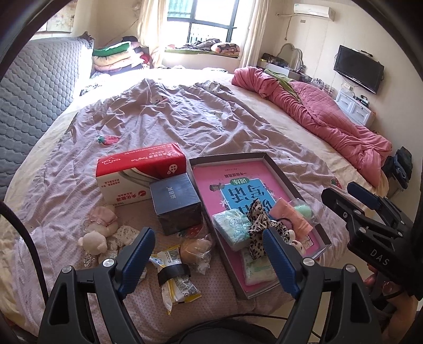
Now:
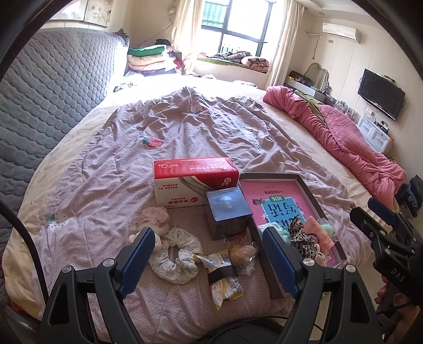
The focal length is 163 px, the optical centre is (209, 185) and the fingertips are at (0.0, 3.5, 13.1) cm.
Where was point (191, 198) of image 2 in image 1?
[138, 192]
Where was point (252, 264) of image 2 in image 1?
[206, 260]
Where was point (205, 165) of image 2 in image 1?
[148, 154]
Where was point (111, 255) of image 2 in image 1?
[68, 260]
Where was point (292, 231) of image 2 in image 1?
[252, 218]
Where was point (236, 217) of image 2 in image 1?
[181, 207]
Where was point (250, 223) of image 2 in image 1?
[203, 213]
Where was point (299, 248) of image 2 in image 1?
[261, 239]
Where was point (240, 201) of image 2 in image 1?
[187, 189]
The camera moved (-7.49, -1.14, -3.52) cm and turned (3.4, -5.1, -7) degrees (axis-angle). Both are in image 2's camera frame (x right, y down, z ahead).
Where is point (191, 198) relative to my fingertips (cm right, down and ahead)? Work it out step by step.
Match in image 1: (138, 192)
Lens distortion: too large to triangulate
Estimated depth ≈ 34.0 cm
Right of the camera ≈ -3.9 cm
Down from the camera ≈ 2.8 cm
Offset = (right, down, depth) - fingertips = (-3.9, 2.8, 34.0) - (0.0, 3.5, 13.1) = (-3.9, -0.7, 20.9) cm
Between the fingers? no
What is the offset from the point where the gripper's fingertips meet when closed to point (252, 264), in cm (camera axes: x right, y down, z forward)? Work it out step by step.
Match in image 1: (206, 260)
Lens distortion: too large to triangulate
Estimated depth ≈ 25.7 cm
Right of the camera ≈ 7.6 cm
Down from the camera ≈ 14.0 cm
Offset = (right, down, depth) - fingertips = (7.6, 14.0, 25.7) - (0.0, 3.5, 13.1) = (7.6, 10.5, 12.6) cm
Between the fingers? no
